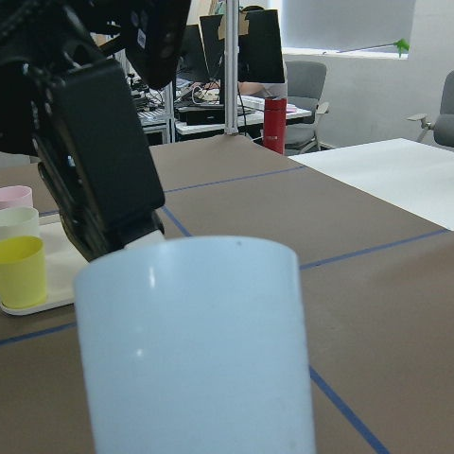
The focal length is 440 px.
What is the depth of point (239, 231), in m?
0.775
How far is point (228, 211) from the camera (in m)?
0.862
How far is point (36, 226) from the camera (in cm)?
71.3
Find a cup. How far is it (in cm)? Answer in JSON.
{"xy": [191, 322], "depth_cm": 12.7}
